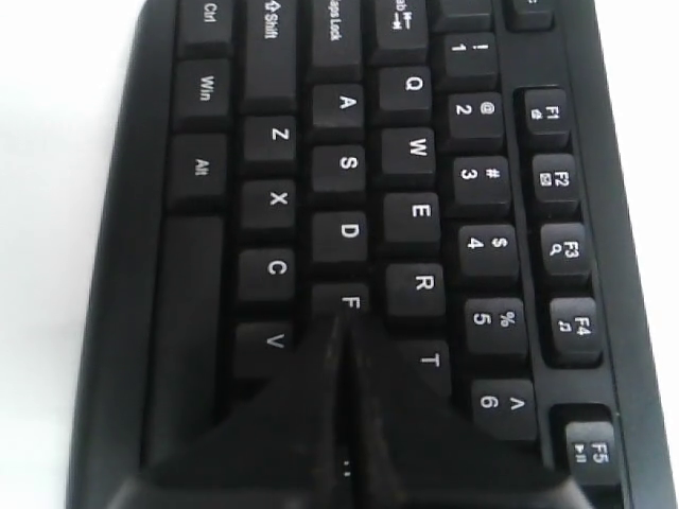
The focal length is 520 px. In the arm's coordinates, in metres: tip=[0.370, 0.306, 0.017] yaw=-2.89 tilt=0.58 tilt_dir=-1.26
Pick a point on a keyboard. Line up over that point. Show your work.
Keyboard: at (401, 161)
Where the gripper would land: (345, 377)
Offset right in the picture ≈ 0.014 m
Offset up in the picture ≈ 0.056 m
Picture right, in the arm's axes = (cos(yaw), sin(yaw)) = (cos(-2.89), sin(-2.89)) = (-0.969, -0.249)
Picture up, in the arm's axes = (-sin(yaw), cos(yaw)) = (0.249, -0.969)
Move = offset right * picture right + offset up * picture up = 0.014 * (-0.969, -0.249) + 0.056 * (0.249, -0.969) = (0.000, -0.058) m
Goal = tip + move = (0.370, 0.306) + (0.000, -0.058) = (0.370, 0.248) m
Distance to move = sqrt(0.000^2 + (-0.058)^2) = 0.058 m
Already lined up (within 0.02 m)? 0.058 >= 0.02, so no
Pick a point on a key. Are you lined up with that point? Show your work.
Key: at (202, 80)
Where the gripper would land: (345, 377)
Offset right in the picture ≈ -0.042 m
Offset up in the picture ≈ 0.082 m
Picture right, in the arm's axes = (cos(yaw), sin(yaw)) = (cos(-2.89), sin(-2.89)) = (-0.969, -0.249)
Picture up, in the arm's axes = (-sin(yaw), cos(yaw)) = (0.249, -0.969)
Move = offset right * picture right + offset up * picture up = -0.042 * (-0.969, -0.249) + 0.082 * (0.249, -0.969) = (0.061, -0.069) m
Goal = tip + move = (0.370, 0.306) + (0.061, -0.069) = (0.431, 0.237) m
Distance to move = sqrt(0.061^2 + (-0.069)^2) = 0.092 m
Lined up (within 0.02 m)? 0.092 >= 0.02, so no
